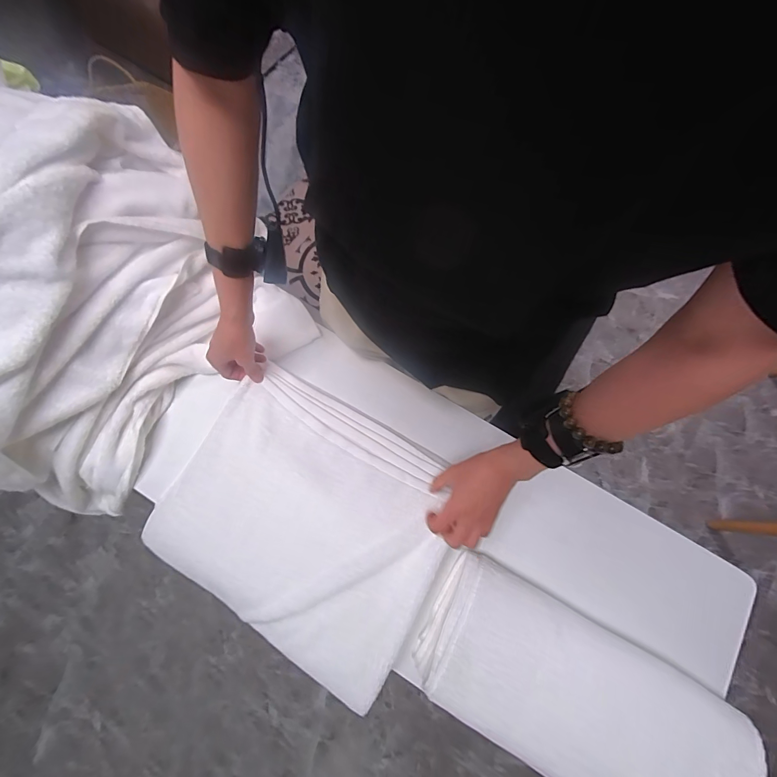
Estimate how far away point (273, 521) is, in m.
0.528
